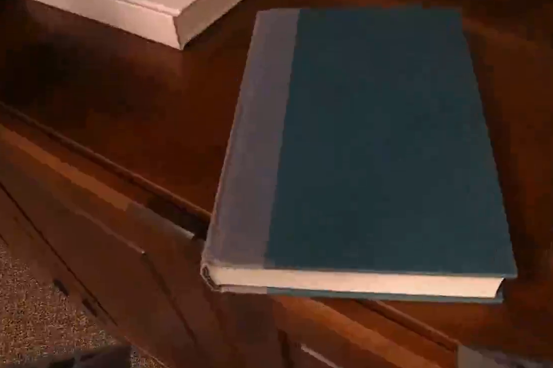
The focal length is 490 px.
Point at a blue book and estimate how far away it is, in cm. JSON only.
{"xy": [357, 188], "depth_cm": 27.3}
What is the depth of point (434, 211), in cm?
26.0
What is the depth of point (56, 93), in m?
0.39
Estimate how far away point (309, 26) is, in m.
0.37
